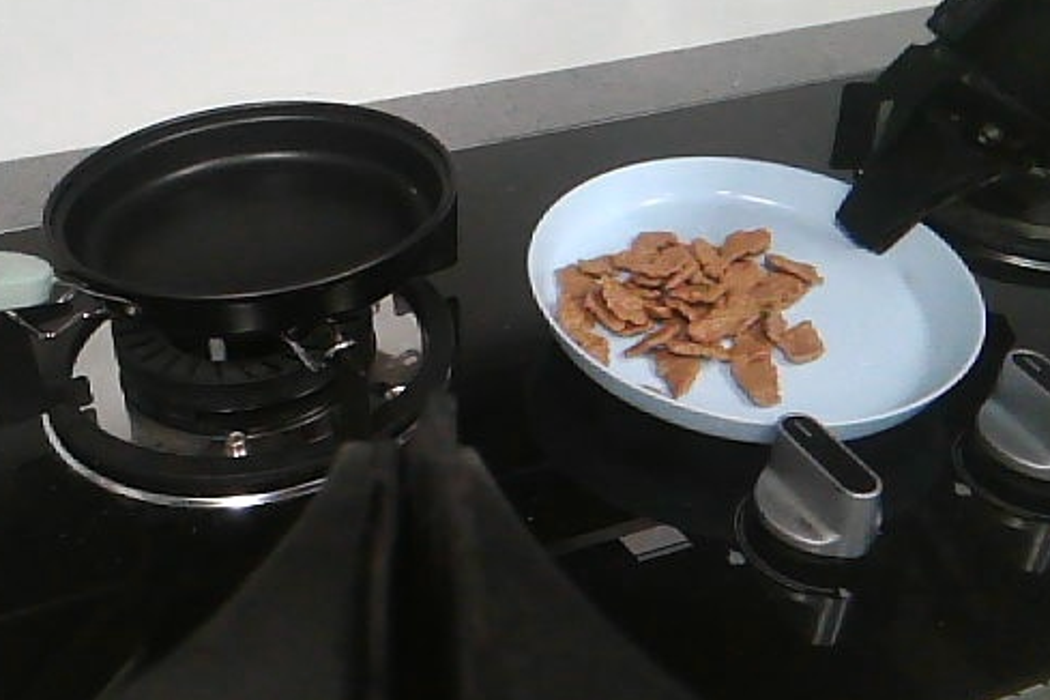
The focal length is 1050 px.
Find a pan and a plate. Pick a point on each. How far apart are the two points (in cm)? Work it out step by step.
Pan: at (271, 220), depth ≈ 45.9 cm
Plate: at (896, 312), depth ≈ 46.5 cm
Offset in the image plane ≈ 27.7 cm
Depth offset = 46.5 - 45.9 = 0.6 cm
Total distance = √(offset in the image plane² + depth offset²) = √(27.7² + 0.6²) = 27.7 cm
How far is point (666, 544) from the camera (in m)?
0.37
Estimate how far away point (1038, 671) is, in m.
0.33
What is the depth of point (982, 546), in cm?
36.7
